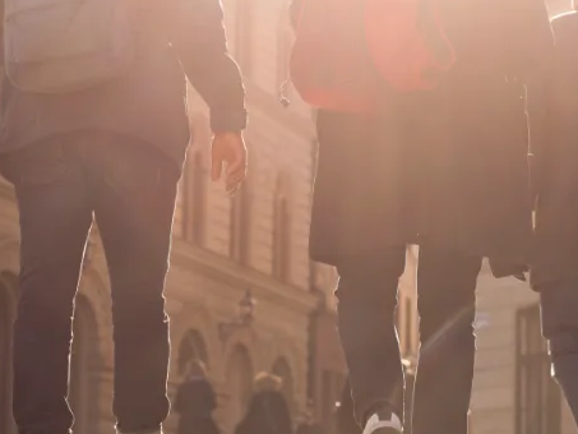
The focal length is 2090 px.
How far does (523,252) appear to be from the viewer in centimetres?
620

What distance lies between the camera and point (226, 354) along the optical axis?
4002 cm

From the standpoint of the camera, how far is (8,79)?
653 centimetres

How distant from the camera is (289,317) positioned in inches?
1766

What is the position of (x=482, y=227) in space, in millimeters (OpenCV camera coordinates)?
(564, 31, 6062)

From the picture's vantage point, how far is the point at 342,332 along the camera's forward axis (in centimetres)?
616

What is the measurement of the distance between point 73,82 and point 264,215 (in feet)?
124

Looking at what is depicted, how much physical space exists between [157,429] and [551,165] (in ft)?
4.96

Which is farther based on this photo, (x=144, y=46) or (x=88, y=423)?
(x=88, y=423)

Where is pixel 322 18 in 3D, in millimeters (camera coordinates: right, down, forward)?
(99, -587, 6204)

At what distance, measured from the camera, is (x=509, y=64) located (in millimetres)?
6206

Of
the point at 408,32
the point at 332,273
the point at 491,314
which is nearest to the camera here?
the point at 408,32

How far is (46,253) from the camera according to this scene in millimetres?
6322

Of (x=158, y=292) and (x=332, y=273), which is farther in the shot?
(x=332, y=273)

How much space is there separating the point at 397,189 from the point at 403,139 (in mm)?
156

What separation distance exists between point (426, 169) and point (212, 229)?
112 feet

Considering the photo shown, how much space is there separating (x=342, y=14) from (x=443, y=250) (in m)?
0.76

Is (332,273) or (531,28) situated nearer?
(531,28)

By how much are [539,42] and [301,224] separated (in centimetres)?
4025

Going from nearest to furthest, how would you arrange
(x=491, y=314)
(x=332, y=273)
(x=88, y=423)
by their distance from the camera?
(x=491, y=314)
(x=88, y=423)
(x=332, y=273)

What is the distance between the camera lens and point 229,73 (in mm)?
6626

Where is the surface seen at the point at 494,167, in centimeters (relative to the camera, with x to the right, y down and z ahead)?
(60, -14, 610)

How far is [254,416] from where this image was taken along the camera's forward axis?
2886 cm
